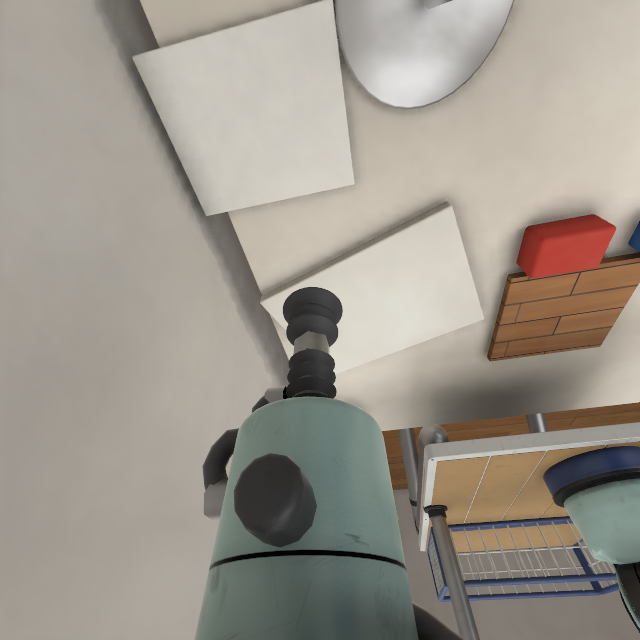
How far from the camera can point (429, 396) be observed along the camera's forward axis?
0.766 m

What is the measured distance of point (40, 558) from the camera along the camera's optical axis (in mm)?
175

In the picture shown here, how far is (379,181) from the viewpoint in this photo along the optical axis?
417mm

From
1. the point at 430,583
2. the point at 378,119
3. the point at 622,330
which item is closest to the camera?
the point at 378,119

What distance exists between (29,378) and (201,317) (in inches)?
8.68

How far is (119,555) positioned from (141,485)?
0.047 meters

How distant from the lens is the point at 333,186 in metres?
0.413

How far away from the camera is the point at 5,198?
187 mm

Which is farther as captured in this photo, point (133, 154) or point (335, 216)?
point (335, 216)

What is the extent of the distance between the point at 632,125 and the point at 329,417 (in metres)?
0.566

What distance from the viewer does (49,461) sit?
18.8 cm

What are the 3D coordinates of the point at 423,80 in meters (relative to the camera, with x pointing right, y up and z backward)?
(0.116, 0.268, -0.334)

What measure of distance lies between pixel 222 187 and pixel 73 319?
10.59 inches

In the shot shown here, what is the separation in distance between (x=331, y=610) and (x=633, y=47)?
1.839 ft

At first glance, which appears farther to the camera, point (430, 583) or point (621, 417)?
point (430, 583)

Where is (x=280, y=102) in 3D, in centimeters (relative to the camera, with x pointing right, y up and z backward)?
(-4.6, 25.4, -34.9)

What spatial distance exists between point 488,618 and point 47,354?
3618 millimetres

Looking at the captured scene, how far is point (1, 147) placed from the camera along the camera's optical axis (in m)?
0.189

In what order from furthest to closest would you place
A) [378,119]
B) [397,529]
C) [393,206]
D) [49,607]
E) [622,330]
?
[622,330], [393,206], [378,119], [49,607], [397,529]

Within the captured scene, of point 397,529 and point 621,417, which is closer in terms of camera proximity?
point 397,529

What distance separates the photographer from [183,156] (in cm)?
38.6

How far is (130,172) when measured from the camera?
306 millimetres

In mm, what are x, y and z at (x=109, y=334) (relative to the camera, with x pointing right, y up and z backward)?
(-175, -12, -248)
